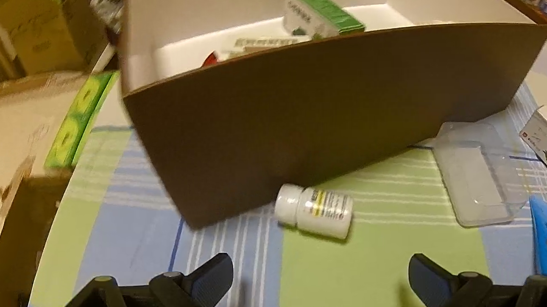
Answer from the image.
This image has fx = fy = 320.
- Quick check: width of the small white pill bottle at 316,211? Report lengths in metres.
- Close to 0.027 metres.
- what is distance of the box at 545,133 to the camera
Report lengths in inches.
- Roughly 10.1 inches from the viewpoint.
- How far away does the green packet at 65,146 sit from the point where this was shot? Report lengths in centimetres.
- Approximately 44.6 centimetres.
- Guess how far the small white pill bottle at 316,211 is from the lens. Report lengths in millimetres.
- The depth is 192 millimetres.
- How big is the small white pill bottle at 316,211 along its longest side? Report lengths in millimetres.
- It comes to about 47 millimetres.
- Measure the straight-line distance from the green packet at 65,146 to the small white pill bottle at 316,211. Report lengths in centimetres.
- Somewhere around 54.7 centimetres.
